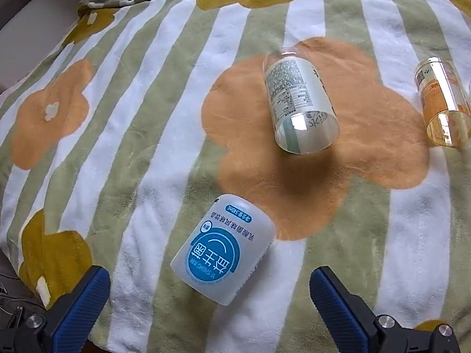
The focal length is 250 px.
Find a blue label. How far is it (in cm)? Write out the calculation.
Pixel: (224, 249)
Opposite edges: (202, 281), (224, 230)
Size in the image = √((224 - 202)² + (281 - 230)²) = 56 px
Real size ≈ 4.0 cm
Depth = focal length × real size / size in the image = 250 × 4.0 / 56 = 17.9 cm
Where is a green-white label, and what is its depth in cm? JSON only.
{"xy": [300, 107], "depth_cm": 18.4}
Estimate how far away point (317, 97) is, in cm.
18.4
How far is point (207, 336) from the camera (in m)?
0.207
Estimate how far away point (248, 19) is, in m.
0.345
